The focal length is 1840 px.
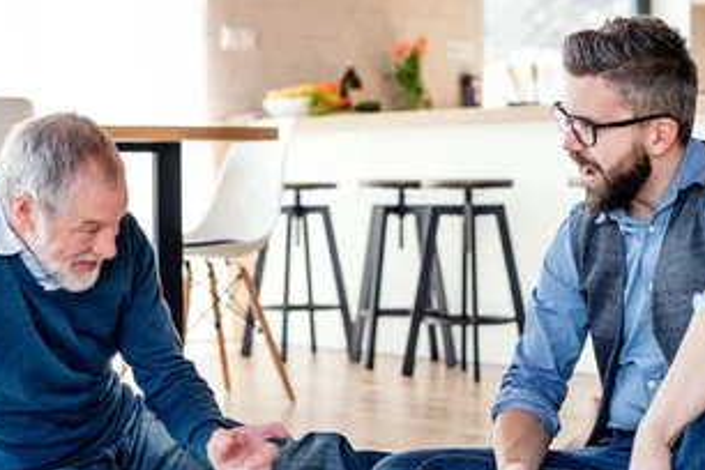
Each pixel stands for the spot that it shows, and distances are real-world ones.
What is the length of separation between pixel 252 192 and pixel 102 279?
2.88 m

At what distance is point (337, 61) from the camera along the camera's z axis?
7.78 meters

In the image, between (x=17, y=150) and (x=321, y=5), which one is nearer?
(x=17, y=150)

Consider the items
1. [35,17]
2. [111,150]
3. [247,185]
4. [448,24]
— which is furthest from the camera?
[448,24]

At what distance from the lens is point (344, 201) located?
7.00 metres

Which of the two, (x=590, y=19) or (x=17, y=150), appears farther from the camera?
(x=590, y=19)

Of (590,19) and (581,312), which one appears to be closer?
(581,312)

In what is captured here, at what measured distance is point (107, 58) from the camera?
22.9ft

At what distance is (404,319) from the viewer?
22.2ft

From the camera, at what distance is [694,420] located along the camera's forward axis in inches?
90.2

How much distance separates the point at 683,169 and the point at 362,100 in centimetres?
526

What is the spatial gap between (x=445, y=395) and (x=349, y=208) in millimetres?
1768

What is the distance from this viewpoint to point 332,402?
5.18 m

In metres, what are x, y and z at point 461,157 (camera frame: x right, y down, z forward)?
(0.39, -0.27, 6.47)

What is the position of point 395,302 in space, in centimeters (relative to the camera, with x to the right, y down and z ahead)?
(16, 25, 681)

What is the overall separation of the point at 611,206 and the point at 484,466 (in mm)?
467

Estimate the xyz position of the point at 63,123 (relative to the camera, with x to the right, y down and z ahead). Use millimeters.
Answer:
(-403, -156, 2563)

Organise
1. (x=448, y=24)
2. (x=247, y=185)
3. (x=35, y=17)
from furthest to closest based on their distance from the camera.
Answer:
(x=448, y=24) → (x=35, y=17) → (x=247, y=185)

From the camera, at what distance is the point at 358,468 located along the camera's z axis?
3168 mm

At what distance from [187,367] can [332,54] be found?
5.06m

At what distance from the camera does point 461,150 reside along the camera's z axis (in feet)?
21.2

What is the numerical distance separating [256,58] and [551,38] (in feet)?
6.46

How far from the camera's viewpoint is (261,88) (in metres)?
7.50
